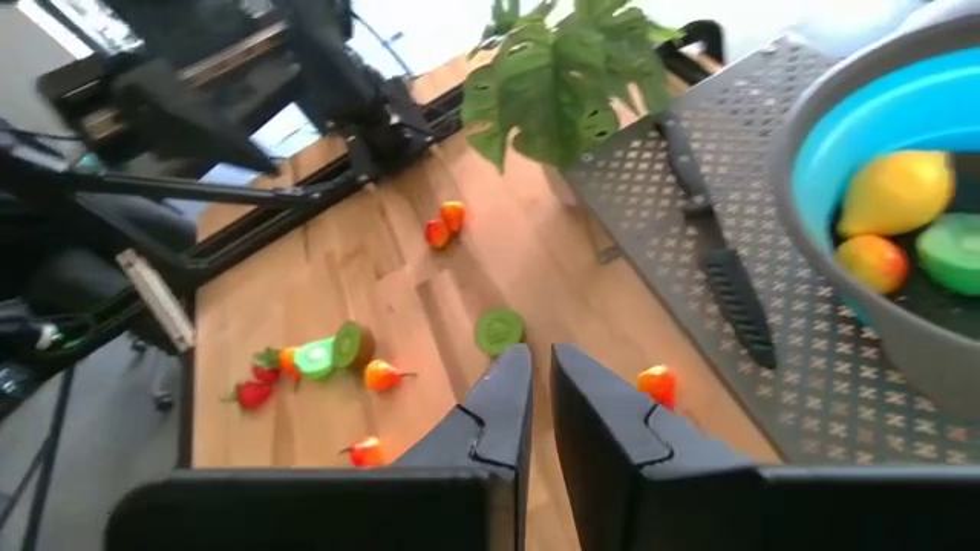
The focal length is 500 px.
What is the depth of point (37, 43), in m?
2.56
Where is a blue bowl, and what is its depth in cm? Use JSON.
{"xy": [893, 101], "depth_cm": 26.7}
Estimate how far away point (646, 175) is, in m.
0.37
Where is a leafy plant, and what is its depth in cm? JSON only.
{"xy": [539, 94], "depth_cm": 37.8}
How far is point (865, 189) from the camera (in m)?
0.27
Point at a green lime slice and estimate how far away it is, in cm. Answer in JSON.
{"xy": [498, 323], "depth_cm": 47.3}
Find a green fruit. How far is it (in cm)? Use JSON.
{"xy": [947, 244], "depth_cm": 23.7}
